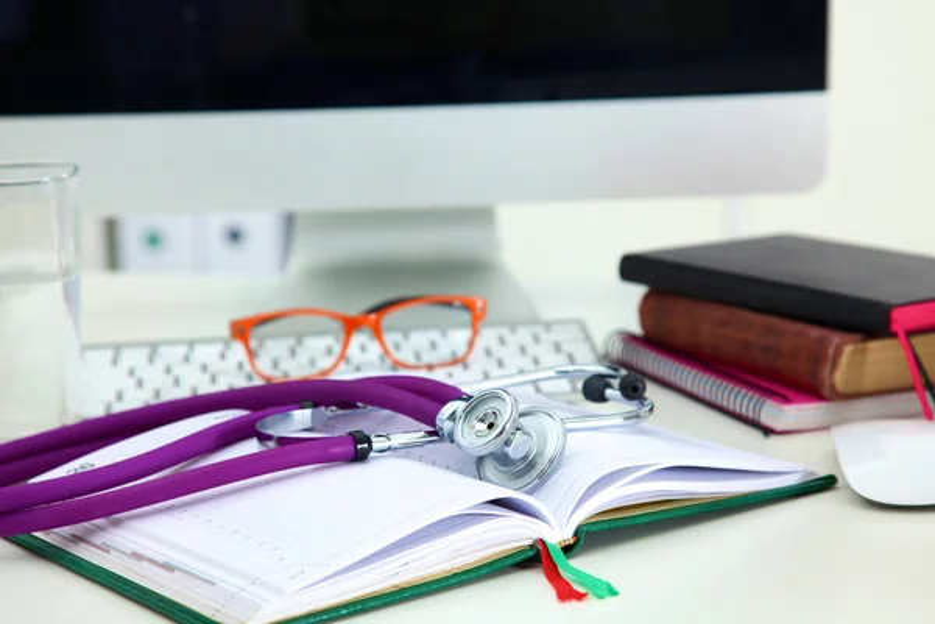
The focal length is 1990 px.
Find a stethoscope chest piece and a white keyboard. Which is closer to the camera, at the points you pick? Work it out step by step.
Stethoscope chest piece: at (525, 451), depth ≈ 84.7 cm
White keyboard: at (365, 354), depth ≈ 110.6 cm
Depths: 84.7 < 110.6
Answer: stethoscope chest piece
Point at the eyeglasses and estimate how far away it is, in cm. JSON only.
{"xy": [337, 333], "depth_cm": 113.7}
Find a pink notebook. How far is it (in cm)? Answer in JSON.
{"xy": [751, 390], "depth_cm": 100.1}
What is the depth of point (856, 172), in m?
1.800
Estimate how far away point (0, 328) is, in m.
0.990
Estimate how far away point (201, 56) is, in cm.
120.1
